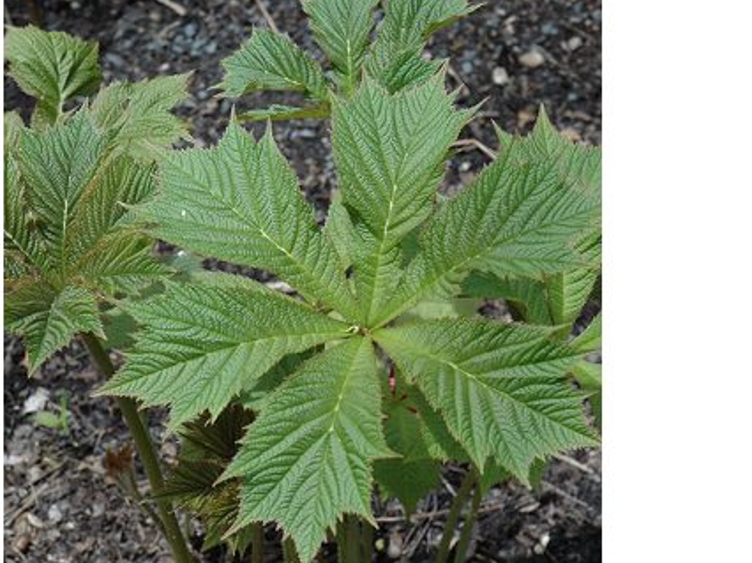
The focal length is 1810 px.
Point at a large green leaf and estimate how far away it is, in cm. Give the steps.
Position in the image: (82, 203)
Endpoints: (32, 369), (78, 41)
Size in pixels = sqrt((78 - 32)^2 + (369 - 41)^2) = 331 px
Real size ≈ 26.4 cm
Depth = focal length * real size / size in pixels = 1810 * 26.4 / 331 = 144.4 cm
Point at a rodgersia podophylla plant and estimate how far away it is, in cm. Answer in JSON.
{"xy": [369, 297], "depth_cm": 142.1}
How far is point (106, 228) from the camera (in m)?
1.431
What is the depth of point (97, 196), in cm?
143.3
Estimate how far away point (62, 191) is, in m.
1.450
